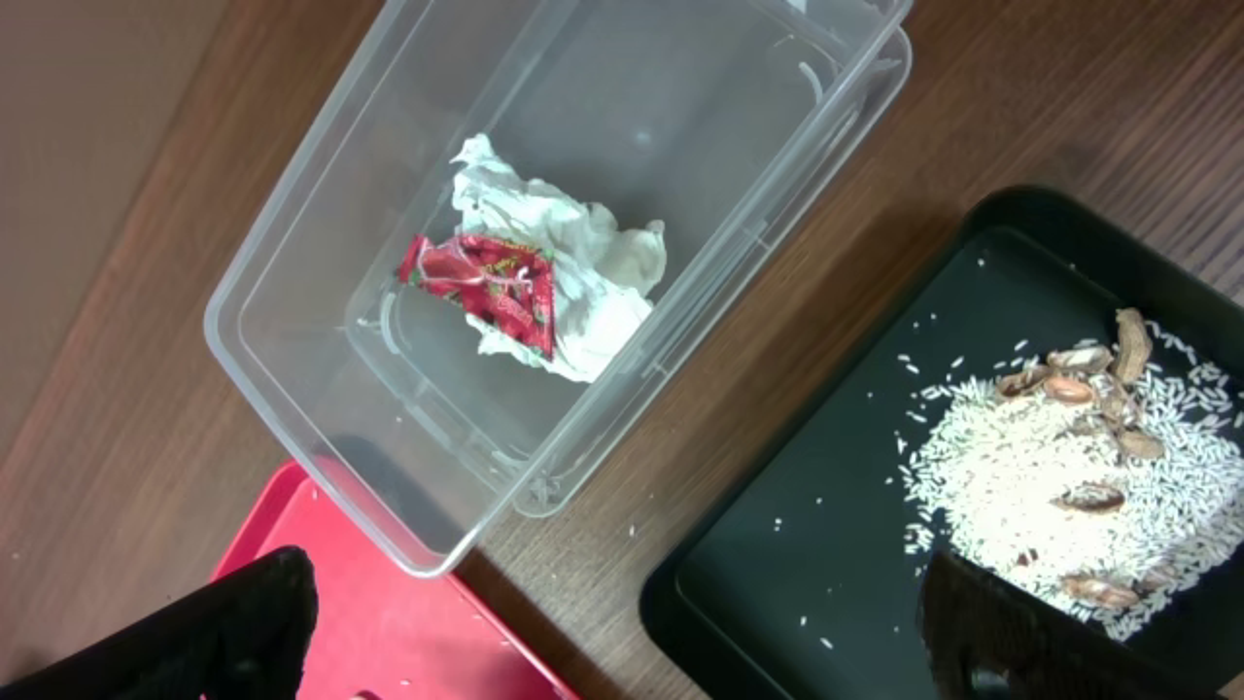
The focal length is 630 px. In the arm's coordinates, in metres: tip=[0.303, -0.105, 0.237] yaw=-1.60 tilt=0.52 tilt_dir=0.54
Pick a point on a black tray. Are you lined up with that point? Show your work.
Black tray: at (1038, 271)
Where the gripper would land: (758, 417)
Gap right in the picture ~ 0.127 m
Gap up in the picture ~ 0.072 m
Picture right, in the arm's axes = (cos(yaw), sin(yaw)) = (cos(-1.60), sin(-1.60)) = (-0.029, -1.000)
Picture up, in the arm's axes = (-sin(yaw), cos(yaw)) = (1.000, -0.029)
Move = gap right * picture right + gap up * picture up = 0.127 * (-0.029, -1.000) + 0.072 * (1.000, -0.029) = (0.068, -0.129) m
New position = tip + move = (0.303, -0.105) + (0.068, -0.129) = (0.371, -0.234) m
Length of the move = sqrt(0.068**2 + (-0.129)**2) = 0.146 m
Lined up (within 0.02 m)? 0.146 >= 0.02, so no
